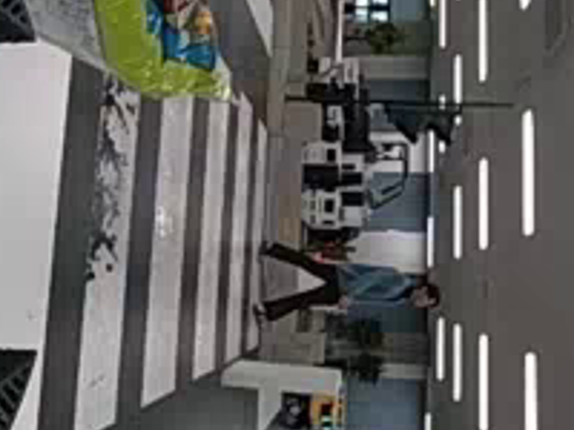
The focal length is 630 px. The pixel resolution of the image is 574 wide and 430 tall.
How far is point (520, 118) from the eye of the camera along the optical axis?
22.214 ft

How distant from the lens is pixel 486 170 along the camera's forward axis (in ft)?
27.764

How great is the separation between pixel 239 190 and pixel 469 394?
5828 mm

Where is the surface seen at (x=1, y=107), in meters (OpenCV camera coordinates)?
(-0.260, -0.098, 0.549)

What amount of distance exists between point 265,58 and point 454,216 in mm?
6069

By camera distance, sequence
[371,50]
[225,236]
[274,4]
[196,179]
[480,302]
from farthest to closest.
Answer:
[371,50], [480,302], [274,4], [225,236], [196,179]

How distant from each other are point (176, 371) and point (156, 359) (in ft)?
1.302

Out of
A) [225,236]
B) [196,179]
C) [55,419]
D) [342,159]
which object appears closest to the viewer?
[55,419]

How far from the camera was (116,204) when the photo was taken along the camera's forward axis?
2684 mm

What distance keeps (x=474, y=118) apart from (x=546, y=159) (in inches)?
154.43

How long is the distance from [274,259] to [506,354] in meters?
2.805

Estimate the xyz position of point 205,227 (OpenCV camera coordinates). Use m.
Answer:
(-0.559, 0.084, 4.203)

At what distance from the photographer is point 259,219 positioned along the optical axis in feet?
20.575

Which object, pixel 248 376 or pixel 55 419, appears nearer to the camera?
pixel 55 419

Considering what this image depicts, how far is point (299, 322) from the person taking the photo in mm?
9236

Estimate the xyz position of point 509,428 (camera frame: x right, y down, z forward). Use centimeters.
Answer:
(239.4, 231.2, 695.3)

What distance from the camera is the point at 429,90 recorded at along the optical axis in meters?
13.351

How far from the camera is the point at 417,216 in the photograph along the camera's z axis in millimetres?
13796

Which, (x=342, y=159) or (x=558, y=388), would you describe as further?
(x=342, y=159)

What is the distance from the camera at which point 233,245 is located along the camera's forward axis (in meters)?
5.144

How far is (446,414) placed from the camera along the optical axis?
37.254 ft

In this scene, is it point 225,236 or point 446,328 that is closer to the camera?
point 225,236

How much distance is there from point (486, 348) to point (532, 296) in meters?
2.272
